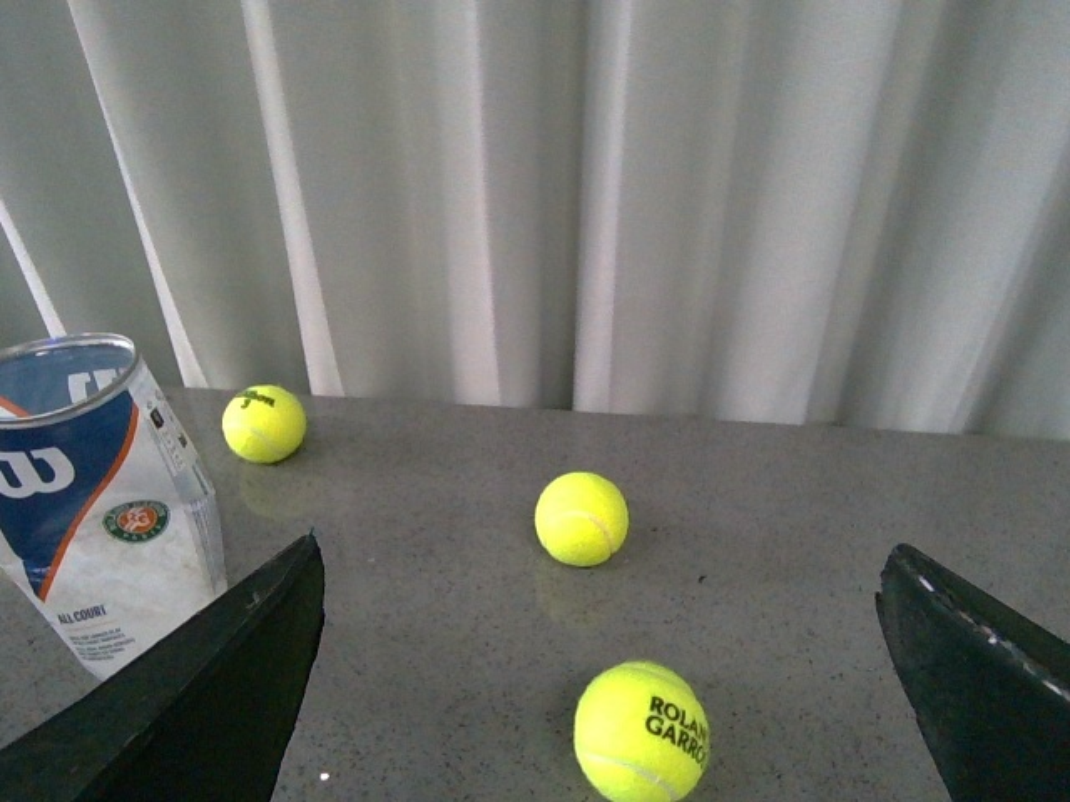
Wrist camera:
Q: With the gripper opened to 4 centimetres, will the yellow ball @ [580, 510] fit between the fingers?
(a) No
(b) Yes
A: (a)
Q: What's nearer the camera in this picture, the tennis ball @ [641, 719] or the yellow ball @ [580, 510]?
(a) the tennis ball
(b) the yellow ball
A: (a)
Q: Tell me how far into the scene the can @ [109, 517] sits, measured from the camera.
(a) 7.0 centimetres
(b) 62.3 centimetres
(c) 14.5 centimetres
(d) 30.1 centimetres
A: (d)
